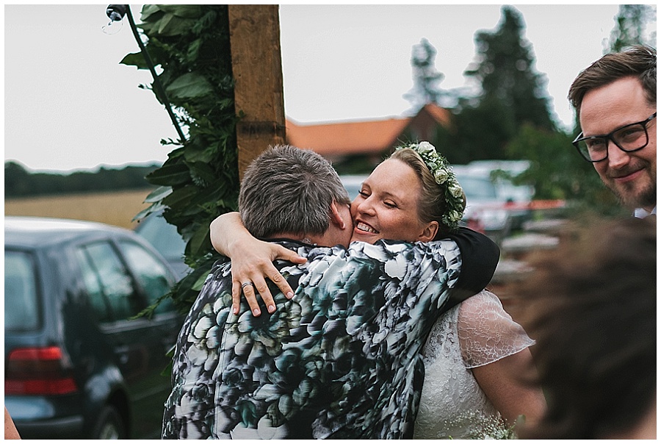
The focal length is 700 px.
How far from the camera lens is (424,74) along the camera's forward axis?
70.0 meters

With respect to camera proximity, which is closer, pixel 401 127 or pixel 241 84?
pixel 241 84

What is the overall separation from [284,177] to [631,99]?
1.29 m

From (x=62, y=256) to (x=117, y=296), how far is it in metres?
0.61

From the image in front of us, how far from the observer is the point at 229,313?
6.53ft

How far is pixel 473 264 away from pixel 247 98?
3.80 feet

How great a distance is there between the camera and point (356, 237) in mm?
2391

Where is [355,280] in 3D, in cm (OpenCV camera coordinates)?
(7, 16, 194)

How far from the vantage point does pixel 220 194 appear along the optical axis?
9.37ft

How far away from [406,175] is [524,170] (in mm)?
12768

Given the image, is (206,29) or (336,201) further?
(206,29)

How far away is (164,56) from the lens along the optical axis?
287 cm

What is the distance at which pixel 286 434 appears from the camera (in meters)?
1.92

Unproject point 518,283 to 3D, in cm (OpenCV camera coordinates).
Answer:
(30, 10, 114)

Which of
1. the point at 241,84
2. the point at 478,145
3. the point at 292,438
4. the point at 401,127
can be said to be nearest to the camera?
the point at 292,438

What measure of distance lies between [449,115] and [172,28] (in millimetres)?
41608

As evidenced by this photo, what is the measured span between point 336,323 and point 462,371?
479mm

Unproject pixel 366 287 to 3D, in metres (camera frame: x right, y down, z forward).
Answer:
(0.10, 0.18, 1.94)

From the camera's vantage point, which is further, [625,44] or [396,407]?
[625,44]

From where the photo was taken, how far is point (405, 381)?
208 centimetres

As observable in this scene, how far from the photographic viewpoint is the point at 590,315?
98 cm

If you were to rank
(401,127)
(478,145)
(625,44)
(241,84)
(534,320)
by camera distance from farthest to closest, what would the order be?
1. (401,127)
2. (478,145)
3. (625,44)
4. (241,84)
5. (534,320)

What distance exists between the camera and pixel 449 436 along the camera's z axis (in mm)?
2156
